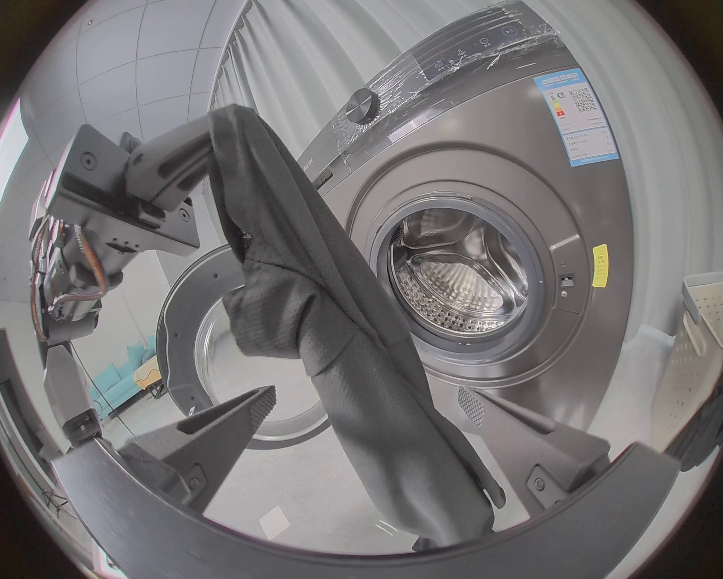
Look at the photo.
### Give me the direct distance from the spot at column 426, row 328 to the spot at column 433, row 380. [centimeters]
12.7 centimetres

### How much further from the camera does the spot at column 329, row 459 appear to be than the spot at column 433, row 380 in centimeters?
10.3 centimetres

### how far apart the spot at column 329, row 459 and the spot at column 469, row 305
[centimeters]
68.6 centimetres

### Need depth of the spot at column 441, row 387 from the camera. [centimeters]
42.6 centimetres

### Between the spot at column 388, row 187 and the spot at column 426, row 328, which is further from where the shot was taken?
The spot at column 426, row 328

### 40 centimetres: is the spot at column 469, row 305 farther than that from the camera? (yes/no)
Yes

